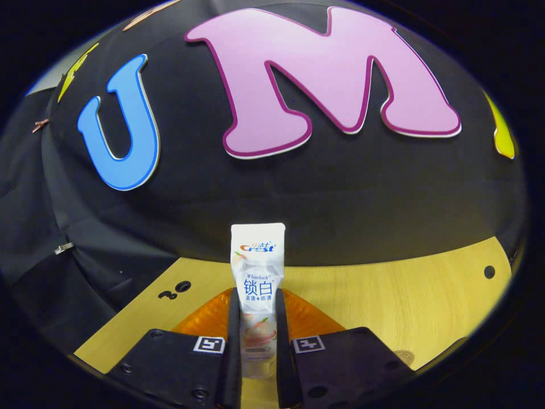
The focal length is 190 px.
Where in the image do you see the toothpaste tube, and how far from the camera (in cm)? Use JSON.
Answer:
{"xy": [258, 272], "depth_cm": 12.6}

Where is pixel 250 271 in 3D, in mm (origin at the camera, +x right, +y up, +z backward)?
(-15, -56, -126)

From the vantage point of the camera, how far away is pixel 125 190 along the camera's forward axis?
0.320 m

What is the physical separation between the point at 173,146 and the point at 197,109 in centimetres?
8.6

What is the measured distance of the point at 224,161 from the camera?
0.267m

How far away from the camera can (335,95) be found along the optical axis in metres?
0.178

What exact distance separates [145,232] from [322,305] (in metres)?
0.515

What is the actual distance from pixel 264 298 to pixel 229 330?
49 mm

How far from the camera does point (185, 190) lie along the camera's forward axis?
12.46 inches

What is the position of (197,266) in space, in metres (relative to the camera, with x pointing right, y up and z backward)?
(-0.222, -0.212, -0.484)

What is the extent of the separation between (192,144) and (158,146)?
6.9 cm

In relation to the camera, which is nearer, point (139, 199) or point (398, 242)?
point (398, 242)

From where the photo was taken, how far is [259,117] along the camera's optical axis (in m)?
0.213

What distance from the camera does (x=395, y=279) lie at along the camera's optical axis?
31.1cm

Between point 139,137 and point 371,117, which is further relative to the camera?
point 139,137

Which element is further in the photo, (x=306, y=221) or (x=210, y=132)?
(x=306, y=221)

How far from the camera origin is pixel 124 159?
27.2cm

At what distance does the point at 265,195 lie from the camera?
299 millimetres
